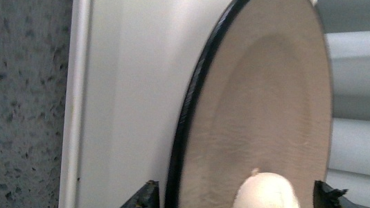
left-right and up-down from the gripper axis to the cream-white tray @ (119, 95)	left by 1.9 in and up by 0.8 in
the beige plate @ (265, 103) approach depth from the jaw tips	4.0 in
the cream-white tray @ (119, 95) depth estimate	4.9 in
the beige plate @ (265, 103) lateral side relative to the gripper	right
